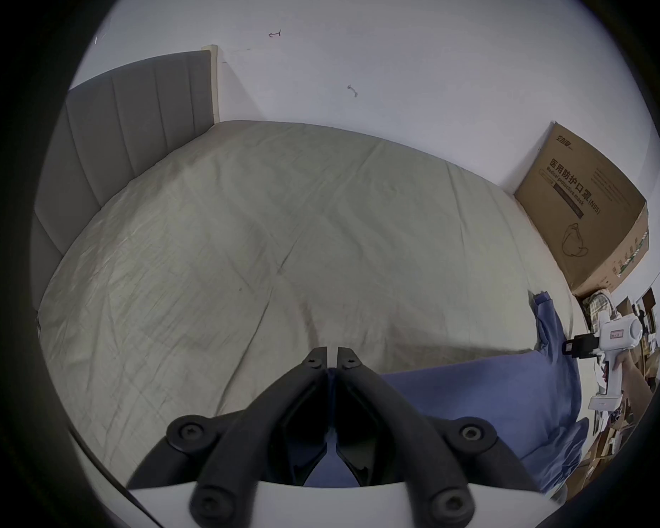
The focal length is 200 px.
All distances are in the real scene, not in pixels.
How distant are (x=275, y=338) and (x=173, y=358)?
12.1 centimetres

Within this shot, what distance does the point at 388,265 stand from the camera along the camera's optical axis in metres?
0.28

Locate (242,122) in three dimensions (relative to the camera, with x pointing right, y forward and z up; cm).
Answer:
(-36.9, 65.3, 59.0)

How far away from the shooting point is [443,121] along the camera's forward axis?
58.4 centimetres

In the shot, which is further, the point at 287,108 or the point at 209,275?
the point at 287,108

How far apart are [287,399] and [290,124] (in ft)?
2.75

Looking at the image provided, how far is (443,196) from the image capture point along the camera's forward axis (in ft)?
1.49

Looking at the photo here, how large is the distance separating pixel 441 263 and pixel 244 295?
296mm

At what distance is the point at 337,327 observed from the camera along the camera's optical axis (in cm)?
21.4

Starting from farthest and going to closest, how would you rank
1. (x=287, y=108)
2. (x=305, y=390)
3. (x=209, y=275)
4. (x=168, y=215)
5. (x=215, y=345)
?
(x=287, y=108)
(x=168, y=215)
(x=209, y=275)
(x=215, y=345)
(x=305, y=390)

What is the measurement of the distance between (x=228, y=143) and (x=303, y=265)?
511 mm

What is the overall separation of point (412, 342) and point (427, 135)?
810 millimetres

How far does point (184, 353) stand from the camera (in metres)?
0.17

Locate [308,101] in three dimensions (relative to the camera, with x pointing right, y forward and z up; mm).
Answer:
(-85, 622, 638)

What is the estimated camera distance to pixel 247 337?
7.53 inches

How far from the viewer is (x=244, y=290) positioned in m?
0.22

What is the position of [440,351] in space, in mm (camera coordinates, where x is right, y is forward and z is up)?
(136, 209, -108)

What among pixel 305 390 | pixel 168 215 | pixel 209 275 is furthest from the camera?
pixel 168 215

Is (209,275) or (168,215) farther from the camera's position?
(168,215)

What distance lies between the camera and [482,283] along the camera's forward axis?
0.29 m

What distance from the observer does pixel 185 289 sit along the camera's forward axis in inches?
8.19

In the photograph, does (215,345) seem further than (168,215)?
No

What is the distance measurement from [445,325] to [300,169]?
40.7 cm
